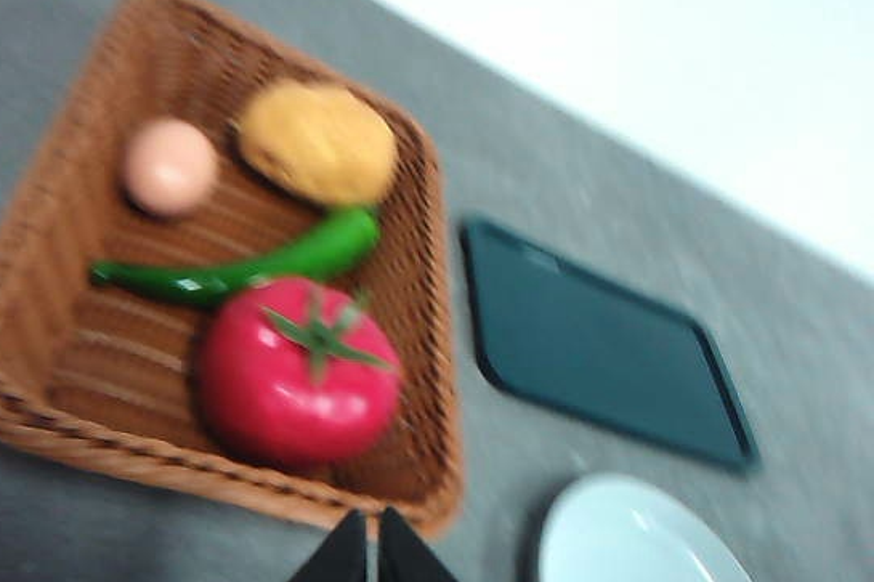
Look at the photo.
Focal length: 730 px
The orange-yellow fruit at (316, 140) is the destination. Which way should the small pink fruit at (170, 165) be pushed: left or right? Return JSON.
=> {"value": "right"}
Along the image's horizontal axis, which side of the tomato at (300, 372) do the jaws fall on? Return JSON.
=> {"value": "right"}
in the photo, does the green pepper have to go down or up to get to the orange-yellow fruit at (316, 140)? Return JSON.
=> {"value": "up"}
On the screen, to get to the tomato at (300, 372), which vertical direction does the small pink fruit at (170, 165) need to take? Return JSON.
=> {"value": "down"}
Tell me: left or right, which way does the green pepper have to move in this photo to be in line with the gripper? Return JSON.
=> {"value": "right"}
